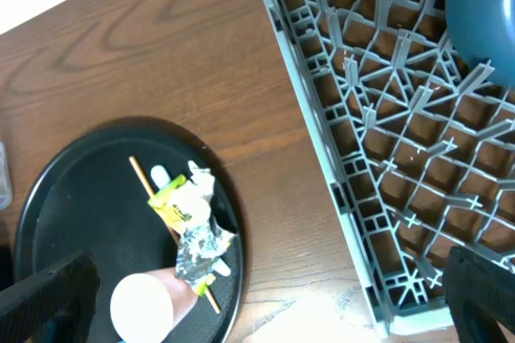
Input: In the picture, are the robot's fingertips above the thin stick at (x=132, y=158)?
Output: no
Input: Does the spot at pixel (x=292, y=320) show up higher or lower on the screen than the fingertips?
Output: lower
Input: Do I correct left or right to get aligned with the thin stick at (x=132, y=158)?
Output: left
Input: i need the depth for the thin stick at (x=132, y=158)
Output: around 477 mm
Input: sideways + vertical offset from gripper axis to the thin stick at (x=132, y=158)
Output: left by 196 mm, then down by 135 mm
